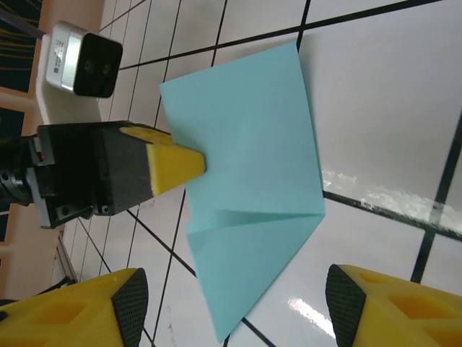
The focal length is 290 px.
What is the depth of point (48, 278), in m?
0.740
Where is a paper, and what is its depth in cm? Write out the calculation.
Location: (240, 111)
Endpoints: (228, 63), (268, 285)
Size in the image = sqrt((268 - 228)^2 + (285 - 63)^2) = 226 px
Real size ≈ 14.5 cm
Distance = focal length * real size / size in the image = 290 * 14.5 / 226 = 18.6 cm
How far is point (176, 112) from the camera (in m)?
0.194
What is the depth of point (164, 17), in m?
0.362
